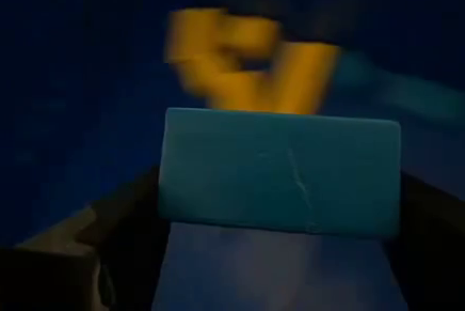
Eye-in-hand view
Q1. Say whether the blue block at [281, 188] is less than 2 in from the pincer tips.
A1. yes

